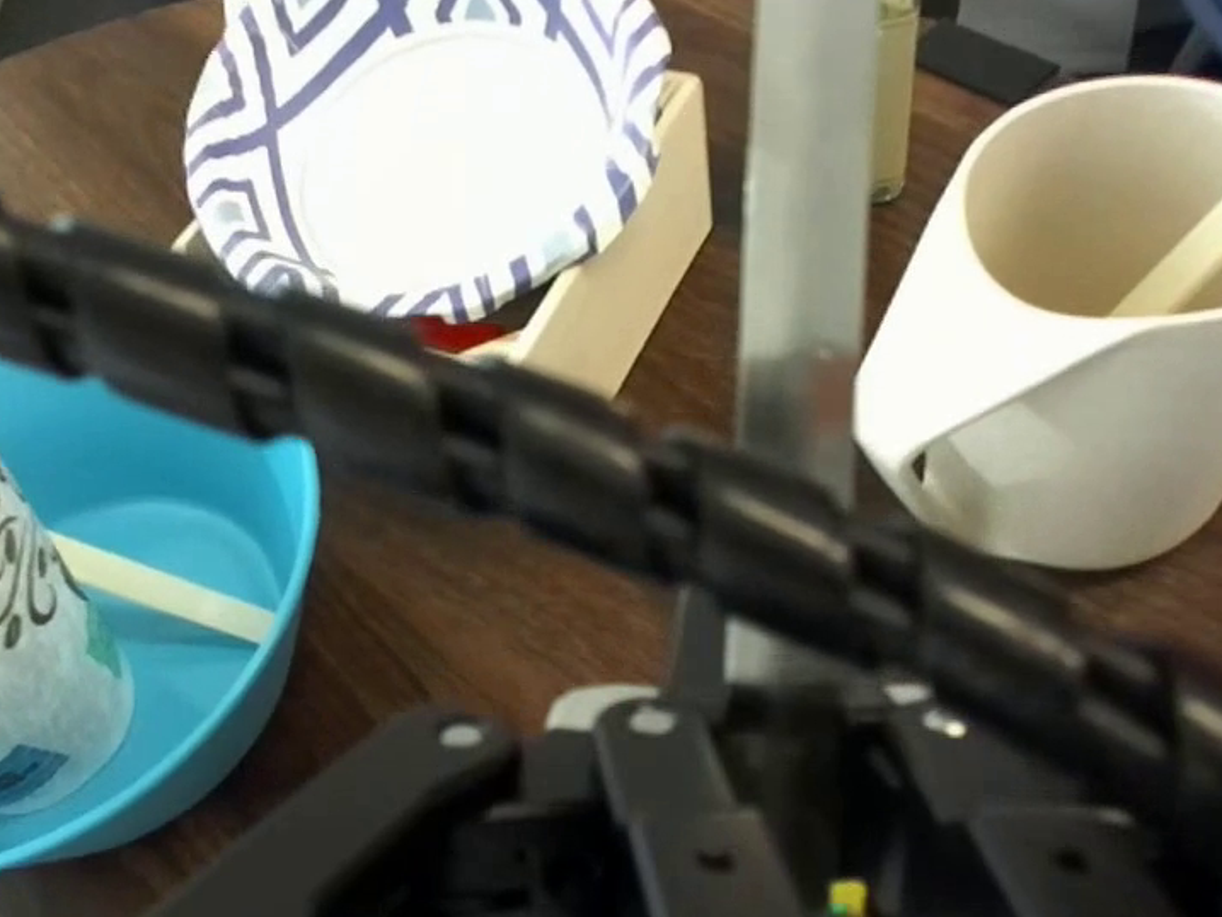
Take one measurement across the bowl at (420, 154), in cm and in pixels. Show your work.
Actual span ~ 14.8 cm
Opposite edges: (186, 121), (655, 121)
Apparent span = 655 - 186 = 469 px
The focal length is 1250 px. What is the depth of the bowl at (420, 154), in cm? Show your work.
Distance = focal length * actual span / apparent span = 1250 * 14.8 / 469 = 39.4 cm
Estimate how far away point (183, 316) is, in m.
0.082
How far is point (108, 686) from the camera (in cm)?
35.6
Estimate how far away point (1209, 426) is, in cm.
28.6
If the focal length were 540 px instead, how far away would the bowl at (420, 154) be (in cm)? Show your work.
Distance = focal length * actual span / apparent span = 540 * 14.8 / 469 = 17.0 cm
